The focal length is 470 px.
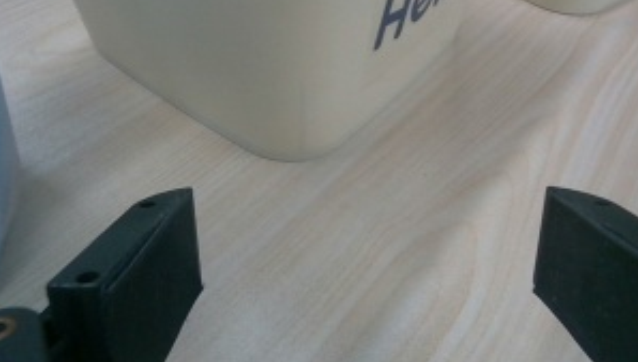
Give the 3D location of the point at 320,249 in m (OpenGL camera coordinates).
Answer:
(0.000, -0.023, -0.154)

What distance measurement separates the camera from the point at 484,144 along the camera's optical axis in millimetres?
187

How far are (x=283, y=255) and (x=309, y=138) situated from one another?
0.145 ft

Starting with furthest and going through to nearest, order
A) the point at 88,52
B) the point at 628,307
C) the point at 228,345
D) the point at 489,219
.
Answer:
1. the point at 88,52
2. the point at 489,219
3. the point at 228,345
4. the point at 628,307

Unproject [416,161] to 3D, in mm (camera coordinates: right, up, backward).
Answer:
(38, 7, -180)

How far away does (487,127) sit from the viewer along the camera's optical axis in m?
0.194

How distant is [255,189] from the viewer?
0.169 metres

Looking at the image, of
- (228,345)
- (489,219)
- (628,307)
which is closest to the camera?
(628,307)

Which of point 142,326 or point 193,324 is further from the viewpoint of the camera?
point 193,324

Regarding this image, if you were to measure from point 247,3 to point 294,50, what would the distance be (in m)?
0.019

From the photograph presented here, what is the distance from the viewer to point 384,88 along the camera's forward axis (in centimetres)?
18.7

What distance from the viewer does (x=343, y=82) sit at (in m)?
0.158

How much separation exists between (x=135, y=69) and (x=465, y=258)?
15.1 centimetres

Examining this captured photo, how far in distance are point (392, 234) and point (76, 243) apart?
0.343 ft

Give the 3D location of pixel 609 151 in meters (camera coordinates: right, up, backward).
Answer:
(0.120, 0.012, -0.188)

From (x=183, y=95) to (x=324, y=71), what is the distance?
0.210 ft

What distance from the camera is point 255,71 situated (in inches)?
5.78

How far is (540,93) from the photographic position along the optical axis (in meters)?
0.210

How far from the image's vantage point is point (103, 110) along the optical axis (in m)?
0.192

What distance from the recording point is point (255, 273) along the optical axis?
0.485ft

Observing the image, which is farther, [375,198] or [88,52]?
[88,52]

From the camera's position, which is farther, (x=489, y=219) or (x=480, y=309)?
(x=489, y=219)
